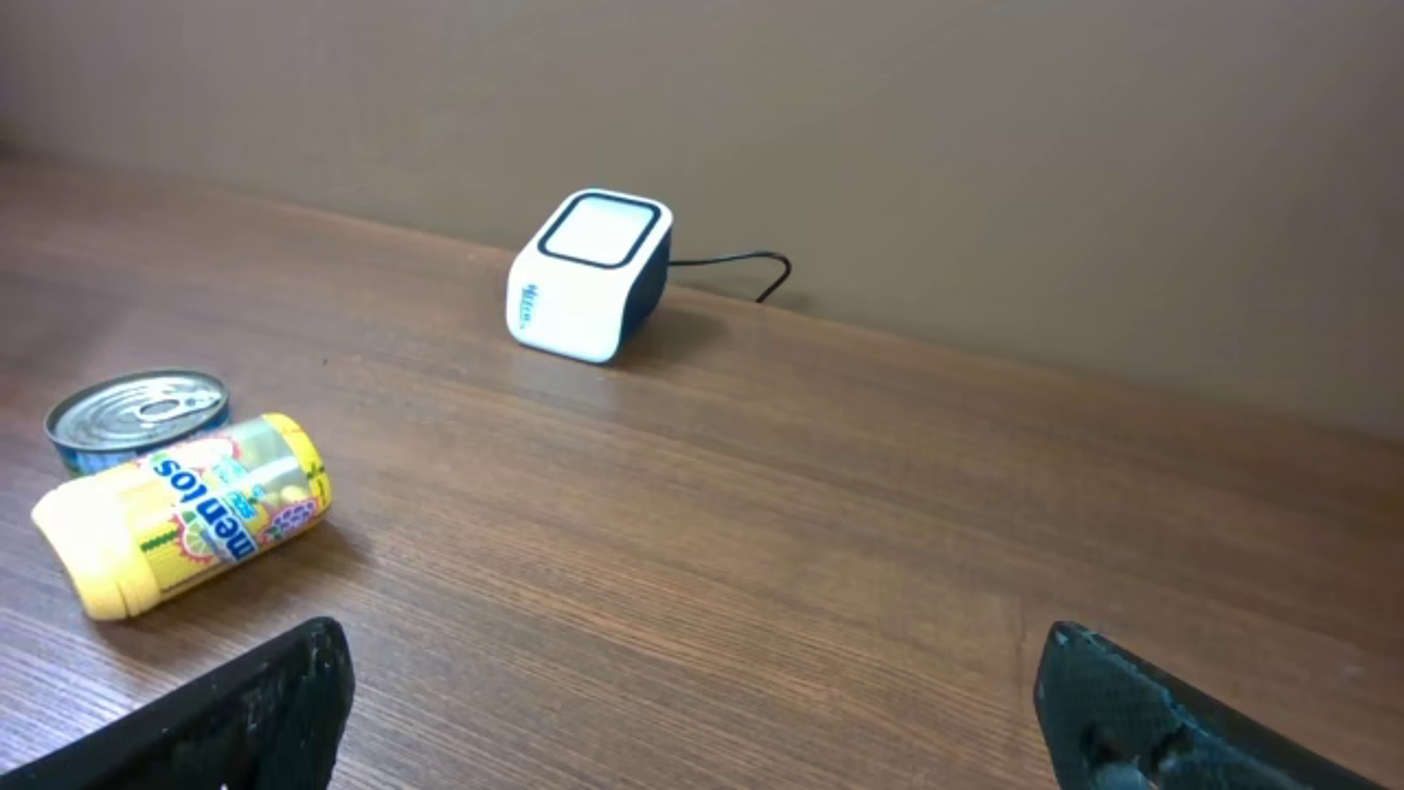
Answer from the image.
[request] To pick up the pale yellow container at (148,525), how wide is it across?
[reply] 5.4 cm wide.
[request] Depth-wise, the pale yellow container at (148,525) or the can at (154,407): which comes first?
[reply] The pale yellow container is nearer the lens.
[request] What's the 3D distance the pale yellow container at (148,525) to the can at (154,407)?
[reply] My estimate is 11.6 cm.
